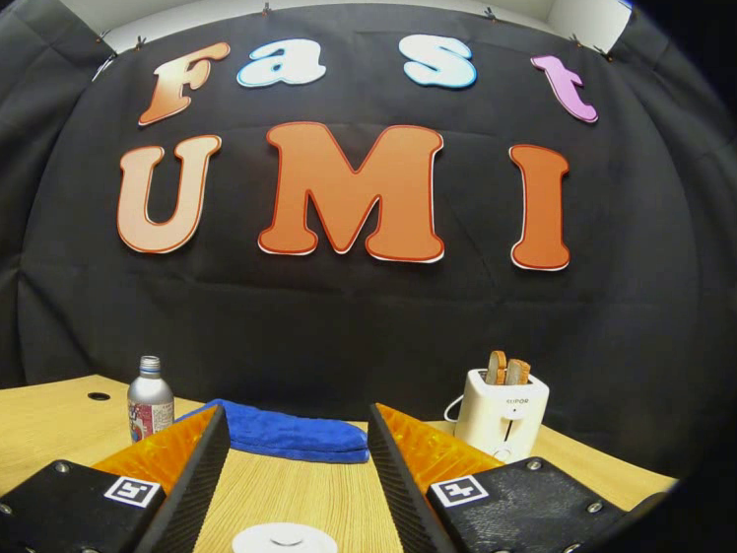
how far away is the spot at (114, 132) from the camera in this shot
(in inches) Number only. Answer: 22.7
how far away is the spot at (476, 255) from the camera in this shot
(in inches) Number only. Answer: 23.9
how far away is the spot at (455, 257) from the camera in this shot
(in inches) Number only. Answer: 24.0
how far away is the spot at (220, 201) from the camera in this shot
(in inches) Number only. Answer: 23.6
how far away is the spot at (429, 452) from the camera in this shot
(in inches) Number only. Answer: 4.1
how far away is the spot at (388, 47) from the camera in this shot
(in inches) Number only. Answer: 24.8
